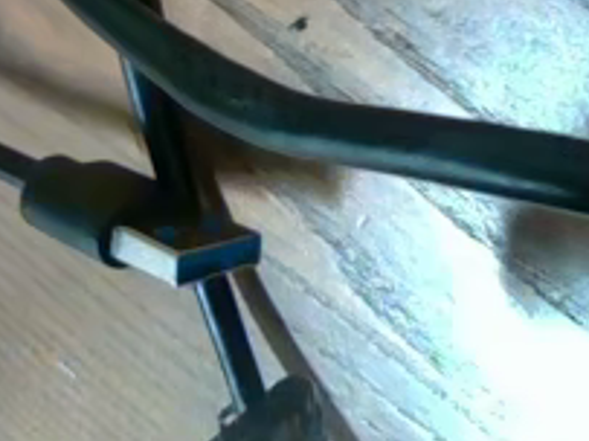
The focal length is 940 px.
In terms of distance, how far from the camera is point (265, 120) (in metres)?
0.085

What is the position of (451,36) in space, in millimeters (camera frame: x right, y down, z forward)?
(17, -20, 100)

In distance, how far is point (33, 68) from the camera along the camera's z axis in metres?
0.151

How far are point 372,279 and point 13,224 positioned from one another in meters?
0.074

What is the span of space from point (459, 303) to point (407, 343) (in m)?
0.012

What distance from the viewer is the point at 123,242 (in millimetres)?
123

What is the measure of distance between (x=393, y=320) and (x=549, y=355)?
0.073 ft

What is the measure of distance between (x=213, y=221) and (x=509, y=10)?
0.174 ft

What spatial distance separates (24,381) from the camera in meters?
0.192

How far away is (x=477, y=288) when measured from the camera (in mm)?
112

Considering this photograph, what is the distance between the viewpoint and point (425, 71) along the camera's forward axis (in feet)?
0.341

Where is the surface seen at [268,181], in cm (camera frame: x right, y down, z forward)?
(-0.3, -0.5, 12.8)

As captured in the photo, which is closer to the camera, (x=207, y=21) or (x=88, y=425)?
(x=207, y=21)

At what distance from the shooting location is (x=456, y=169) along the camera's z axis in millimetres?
75

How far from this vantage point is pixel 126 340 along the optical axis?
165 mm

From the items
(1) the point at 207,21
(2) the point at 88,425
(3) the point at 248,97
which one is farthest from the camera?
(2) the point at 88,425

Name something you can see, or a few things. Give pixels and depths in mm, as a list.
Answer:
- plug [137, 227]: 125 mm

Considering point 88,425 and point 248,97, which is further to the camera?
point 88,425
